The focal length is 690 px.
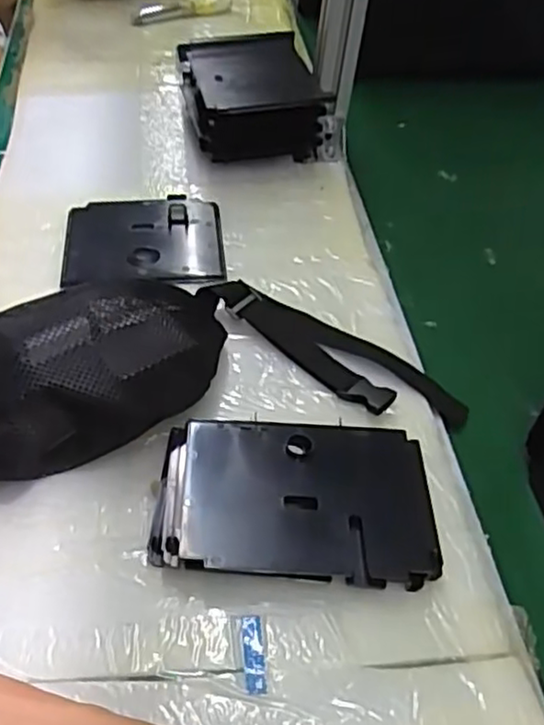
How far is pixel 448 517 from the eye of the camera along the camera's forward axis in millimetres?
493

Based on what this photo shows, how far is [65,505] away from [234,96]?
1.705 feet

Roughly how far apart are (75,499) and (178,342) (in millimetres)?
140

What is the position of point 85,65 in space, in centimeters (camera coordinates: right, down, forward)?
(-26.3, -41.0, 99.5)

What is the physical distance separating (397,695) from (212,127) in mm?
593

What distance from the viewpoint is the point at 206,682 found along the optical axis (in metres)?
0.40

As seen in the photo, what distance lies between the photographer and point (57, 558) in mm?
450

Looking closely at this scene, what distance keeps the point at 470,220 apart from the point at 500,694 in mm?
814

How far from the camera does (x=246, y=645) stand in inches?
16.36

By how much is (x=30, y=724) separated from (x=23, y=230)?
0.52 meters

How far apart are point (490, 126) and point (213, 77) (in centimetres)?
45.0

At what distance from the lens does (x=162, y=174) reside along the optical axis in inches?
31.75

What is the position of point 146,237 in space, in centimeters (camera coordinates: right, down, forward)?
(-12.8, -12.4, 70.5)

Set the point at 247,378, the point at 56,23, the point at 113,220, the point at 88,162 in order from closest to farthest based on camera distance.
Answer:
the point at 247,378 < the point at 113,220 < the point at 88,162 < the point at 56,23

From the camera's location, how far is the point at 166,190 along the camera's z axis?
0.76 meters

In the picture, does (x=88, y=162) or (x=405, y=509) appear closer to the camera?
(x=405, y=509)

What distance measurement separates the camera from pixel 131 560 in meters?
0.45

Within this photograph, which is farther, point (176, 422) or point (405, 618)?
point (176, 422)

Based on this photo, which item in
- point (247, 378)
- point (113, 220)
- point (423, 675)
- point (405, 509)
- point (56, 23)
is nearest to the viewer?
point (423, 675)

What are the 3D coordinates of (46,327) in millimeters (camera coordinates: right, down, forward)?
(-168, -25, 507)

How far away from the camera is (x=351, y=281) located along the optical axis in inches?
26.68

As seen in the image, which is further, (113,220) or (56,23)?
(56,23)

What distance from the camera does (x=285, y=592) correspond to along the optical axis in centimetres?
44.3
